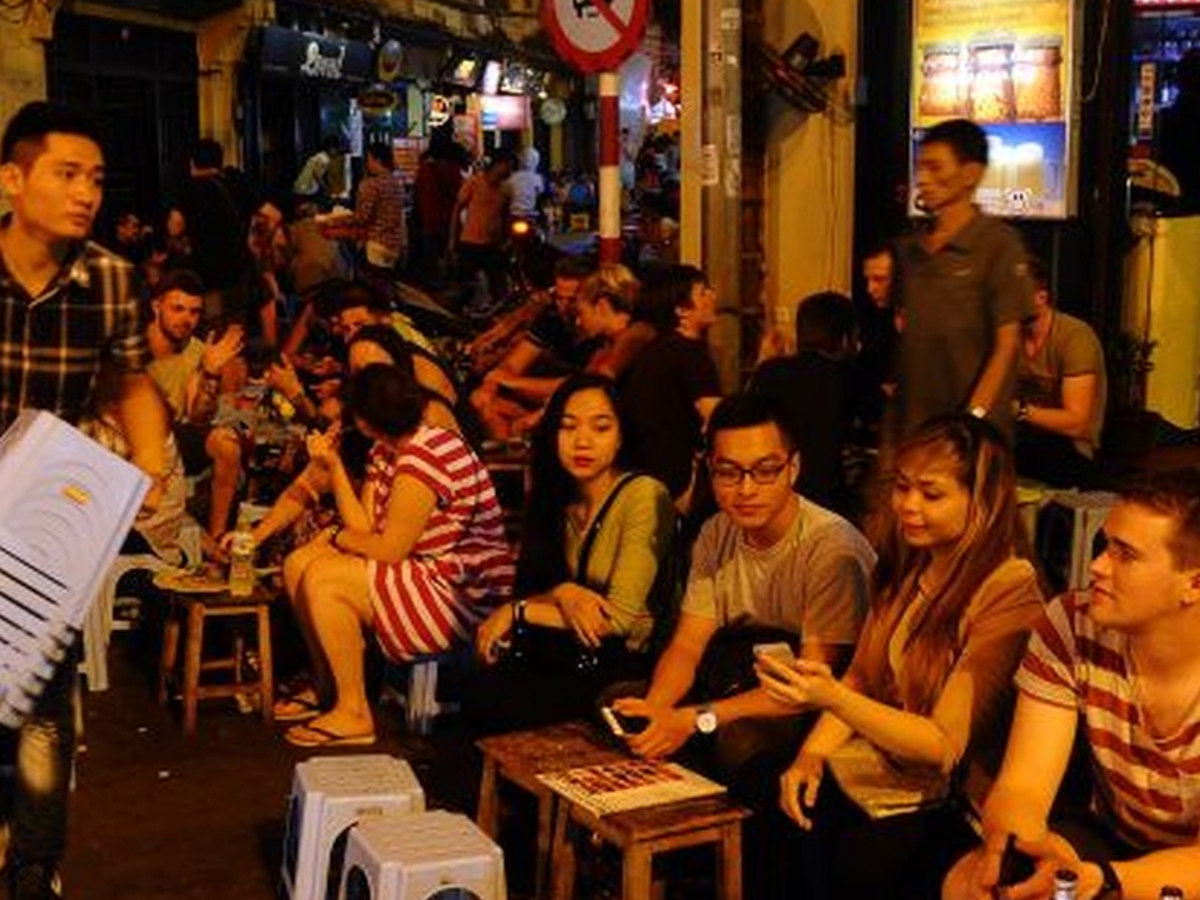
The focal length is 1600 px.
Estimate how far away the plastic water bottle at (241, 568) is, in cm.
610.9
